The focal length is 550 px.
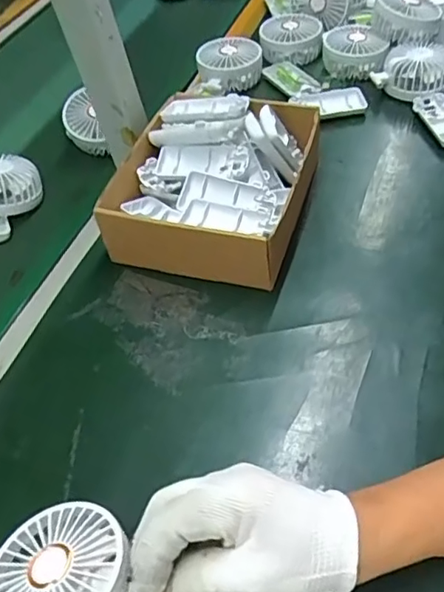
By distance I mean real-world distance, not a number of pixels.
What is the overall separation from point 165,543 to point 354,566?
10.5 cm

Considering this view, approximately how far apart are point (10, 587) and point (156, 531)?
113 millimetres

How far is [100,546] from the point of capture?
1.147 ft

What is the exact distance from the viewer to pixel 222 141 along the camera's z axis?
57.2cm

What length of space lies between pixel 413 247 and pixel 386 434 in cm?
20.0

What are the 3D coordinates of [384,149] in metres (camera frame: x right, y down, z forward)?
(0.194, -0.174, 0.644)

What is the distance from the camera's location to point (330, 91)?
2.297 ft

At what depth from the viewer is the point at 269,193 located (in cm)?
54.2

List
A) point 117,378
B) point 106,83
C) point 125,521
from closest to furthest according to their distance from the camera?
point 125,521 < point 117,378 < point 106,83

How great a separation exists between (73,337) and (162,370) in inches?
3.80

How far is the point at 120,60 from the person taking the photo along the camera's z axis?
1.845ft

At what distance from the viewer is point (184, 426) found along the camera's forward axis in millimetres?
444

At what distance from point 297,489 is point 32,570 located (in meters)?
0.169

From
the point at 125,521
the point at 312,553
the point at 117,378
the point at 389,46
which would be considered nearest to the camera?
the point at 312,553

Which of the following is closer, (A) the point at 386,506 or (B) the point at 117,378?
(A) the point at 386,506

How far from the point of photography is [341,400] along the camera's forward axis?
0.442 m

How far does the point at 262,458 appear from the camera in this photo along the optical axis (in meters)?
0.420

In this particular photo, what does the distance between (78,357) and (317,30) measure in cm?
54.6

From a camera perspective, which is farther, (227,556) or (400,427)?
(400,427)

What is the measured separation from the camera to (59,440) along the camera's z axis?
452mm

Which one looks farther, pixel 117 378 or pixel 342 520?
pixel 117 378

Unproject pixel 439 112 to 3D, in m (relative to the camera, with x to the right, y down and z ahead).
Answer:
(0.266, -0.224, 0.656)

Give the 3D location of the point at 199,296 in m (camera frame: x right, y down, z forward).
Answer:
(-0.021, 0.001, 0.525)
